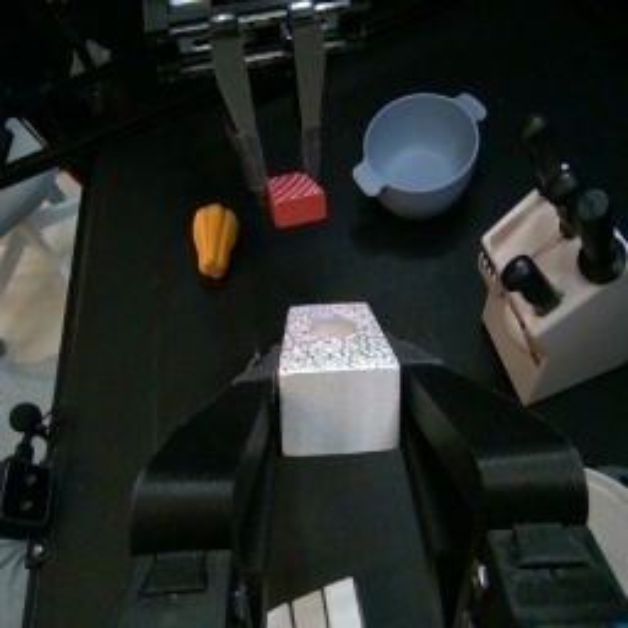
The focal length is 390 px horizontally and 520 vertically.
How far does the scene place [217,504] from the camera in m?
0.070

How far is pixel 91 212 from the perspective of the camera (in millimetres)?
572

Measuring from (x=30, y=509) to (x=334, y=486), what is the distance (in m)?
0.280

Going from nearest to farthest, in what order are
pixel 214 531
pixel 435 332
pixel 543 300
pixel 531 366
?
pixel 214 531, pixel 543 300, pixel 531 366, pixel 435 332

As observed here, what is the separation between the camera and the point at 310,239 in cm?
45.1

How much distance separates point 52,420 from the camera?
0.406m

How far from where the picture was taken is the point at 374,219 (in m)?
0.445

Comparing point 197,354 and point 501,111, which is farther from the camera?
point 501,111

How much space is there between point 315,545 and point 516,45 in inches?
22.52

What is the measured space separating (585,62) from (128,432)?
648mm

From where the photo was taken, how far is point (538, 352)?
0.264 m

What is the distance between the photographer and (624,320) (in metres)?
0.261

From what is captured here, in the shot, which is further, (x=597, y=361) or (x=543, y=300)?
(x=597, y=361)

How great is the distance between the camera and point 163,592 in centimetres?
6.6

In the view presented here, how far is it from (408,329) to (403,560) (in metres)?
0.155

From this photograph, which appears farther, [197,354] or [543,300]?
[197,354]

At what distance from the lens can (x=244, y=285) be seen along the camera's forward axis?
43.9 cm

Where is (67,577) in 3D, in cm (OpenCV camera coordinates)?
(-21.1, 16.9, 32.7)

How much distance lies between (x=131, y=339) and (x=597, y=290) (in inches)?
16.99

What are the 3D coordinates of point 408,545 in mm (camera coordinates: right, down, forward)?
(71, 130, 287)

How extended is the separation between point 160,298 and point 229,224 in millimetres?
106

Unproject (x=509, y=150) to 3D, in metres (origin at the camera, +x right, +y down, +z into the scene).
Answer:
(0.231, -0.145, 0.451)

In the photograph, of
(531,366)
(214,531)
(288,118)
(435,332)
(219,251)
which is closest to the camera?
(214,531)
